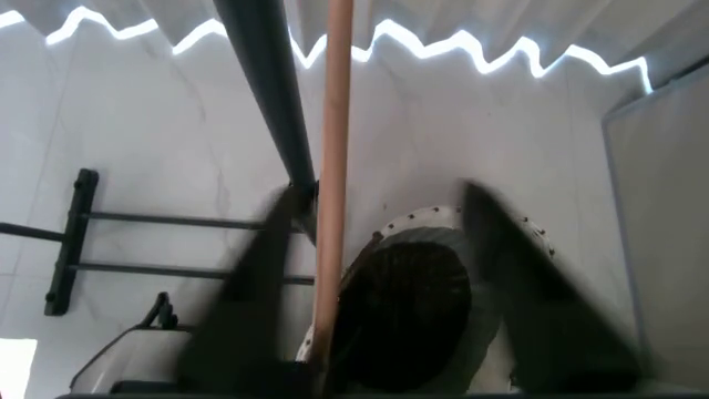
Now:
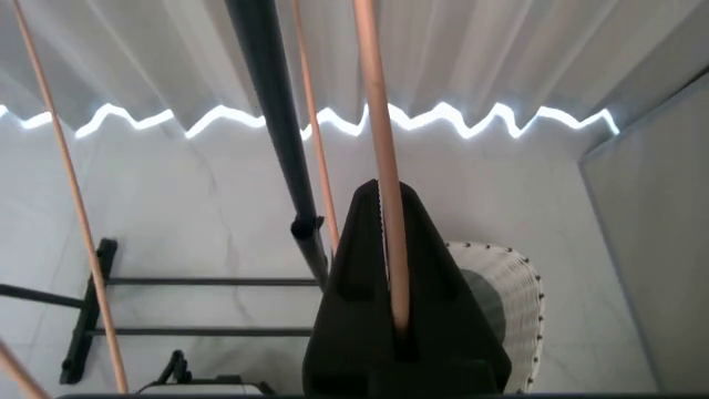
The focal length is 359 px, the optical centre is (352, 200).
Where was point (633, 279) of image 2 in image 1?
[638, 249]
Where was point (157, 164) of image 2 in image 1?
[140, 89]
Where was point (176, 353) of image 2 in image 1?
[162, 295]
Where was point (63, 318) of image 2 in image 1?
[44, 250]
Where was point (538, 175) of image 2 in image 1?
[558, 131]
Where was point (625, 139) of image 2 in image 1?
[660, 100]
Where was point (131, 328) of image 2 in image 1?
[115, 265]
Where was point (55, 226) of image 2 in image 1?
[30, 151]
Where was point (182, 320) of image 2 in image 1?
[169, 259]
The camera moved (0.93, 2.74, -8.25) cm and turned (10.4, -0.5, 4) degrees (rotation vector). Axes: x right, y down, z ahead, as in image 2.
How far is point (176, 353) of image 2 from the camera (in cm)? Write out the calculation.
Match in image 1: (162, 295)
Lens distortion: small
Without the rotation = (162, 295) rotated by (-10.4, 0.5, -4) degrees = (162, 383)
Shift in y = 383 - 353 = 30 px
Pixels from centre = 383 - 200 = 183 px
Depth = (focal length * move down - pixels from centre * move ahead) / shift = (359 * 2.74 - 183 * (-8.25)) / 30 = (983.66 - (-1509.75)) / 30 = 2493.41 / 30 = 83.1 cm
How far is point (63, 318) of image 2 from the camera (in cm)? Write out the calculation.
Match in image 1: (44, 250)
Lens distortion: too large to triangulate
Depth by eye ≈ 102.6 cm
